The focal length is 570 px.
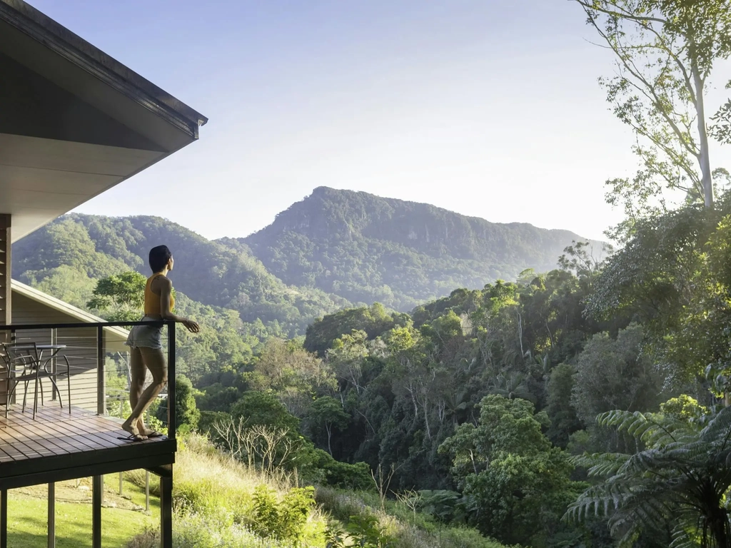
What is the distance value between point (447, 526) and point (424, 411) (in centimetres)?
1290

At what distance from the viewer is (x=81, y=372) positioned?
43.6 feet

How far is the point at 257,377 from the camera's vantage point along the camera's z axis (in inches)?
1463

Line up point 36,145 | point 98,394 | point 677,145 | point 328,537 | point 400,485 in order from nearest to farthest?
point 36,145, point 98,394, point 328,537, point 677,145, point 400,485

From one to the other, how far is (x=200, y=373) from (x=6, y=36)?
45.1 m

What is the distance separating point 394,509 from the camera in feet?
62.7

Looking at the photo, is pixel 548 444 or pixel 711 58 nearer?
pixel 711 58

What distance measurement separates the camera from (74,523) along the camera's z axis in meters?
8.48

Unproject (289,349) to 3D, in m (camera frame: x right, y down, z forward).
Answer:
(-5.62, 5.57, 42.03)

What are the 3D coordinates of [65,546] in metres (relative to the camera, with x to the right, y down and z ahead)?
(-3.99, 3.62, 7.55)

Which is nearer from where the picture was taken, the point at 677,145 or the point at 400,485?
the point at 677,145

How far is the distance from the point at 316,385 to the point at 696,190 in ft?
98.0

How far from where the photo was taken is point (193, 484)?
10.2 meters

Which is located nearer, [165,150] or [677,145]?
[165,150]

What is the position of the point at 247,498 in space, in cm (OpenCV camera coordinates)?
(-211, 402, 1017)

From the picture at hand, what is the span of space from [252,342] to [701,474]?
5171 cm

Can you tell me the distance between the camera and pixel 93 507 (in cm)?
507

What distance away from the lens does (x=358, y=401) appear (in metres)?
38.1

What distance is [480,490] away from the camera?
70.6 feet

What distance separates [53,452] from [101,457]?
332mm

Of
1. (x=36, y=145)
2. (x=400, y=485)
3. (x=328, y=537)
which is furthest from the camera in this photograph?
(x=400, y=485)

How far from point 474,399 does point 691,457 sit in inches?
1017

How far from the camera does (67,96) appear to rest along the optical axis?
470 centimetres
